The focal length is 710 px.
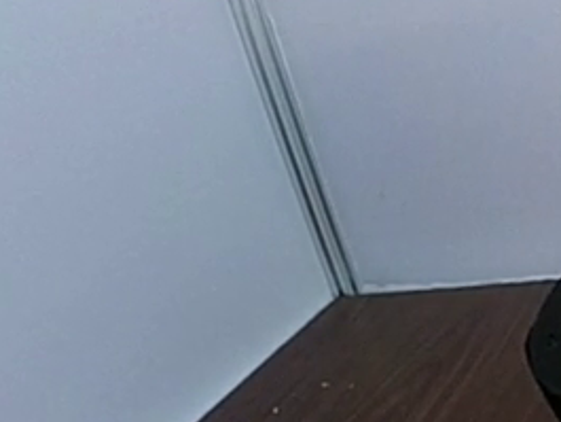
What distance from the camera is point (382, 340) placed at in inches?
30.75

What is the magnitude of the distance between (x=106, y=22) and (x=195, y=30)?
138mm

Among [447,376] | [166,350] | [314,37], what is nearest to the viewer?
[447,376]

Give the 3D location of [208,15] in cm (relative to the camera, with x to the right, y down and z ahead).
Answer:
(-10.0, -25.4, 91.5)

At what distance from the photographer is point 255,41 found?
0.959 metres

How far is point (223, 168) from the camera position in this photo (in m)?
0.898

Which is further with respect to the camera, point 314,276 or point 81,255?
point 314,276

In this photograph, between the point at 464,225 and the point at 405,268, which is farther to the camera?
the point at 405,268

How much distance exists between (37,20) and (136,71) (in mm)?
137

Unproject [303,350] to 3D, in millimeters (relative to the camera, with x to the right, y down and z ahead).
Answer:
(27, 165, 834)

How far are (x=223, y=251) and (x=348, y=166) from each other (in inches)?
8.43

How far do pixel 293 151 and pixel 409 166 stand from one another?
0.566ft

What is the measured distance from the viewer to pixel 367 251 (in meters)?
0.997

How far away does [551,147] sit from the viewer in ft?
2.531

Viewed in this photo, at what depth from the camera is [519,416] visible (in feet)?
1.735

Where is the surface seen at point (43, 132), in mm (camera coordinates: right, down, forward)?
(-247, -85, 716)

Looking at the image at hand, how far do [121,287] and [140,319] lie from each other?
4.1 cm

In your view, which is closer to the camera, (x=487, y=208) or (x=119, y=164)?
(x=119, y=164)

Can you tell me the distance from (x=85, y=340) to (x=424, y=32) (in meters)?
0.513

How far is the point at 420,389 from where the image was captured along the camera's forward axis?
25.21 inches

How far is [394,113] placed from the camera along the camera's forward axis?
2.913 feet

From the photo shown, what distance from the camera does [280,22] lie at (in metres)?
0.949

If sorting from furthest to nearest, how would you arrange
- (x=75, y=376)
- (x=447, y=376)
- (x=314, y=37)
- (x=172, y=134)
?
(x=314, y=37), (x=172, y=134), (x=75, y=376), (x=447, y=376)
